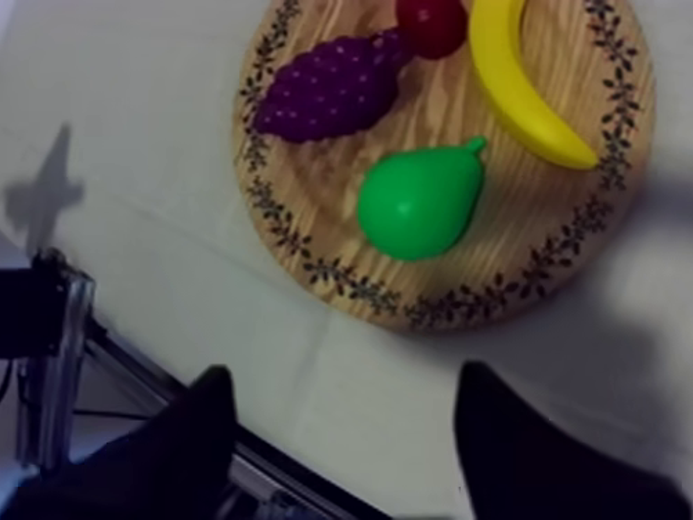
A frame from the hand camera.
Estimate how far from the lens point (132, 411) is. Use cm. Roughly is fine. Approximately 49 cm.
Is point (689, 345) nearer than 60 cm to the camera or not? yes
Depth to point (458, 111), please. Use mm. Depth: 336 mm.
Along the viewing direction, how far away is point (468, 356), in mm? I'd say 335 mm.
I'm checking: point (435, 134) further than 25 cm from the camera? yes
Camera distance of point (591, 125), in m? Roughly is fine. Around 0.29 m.
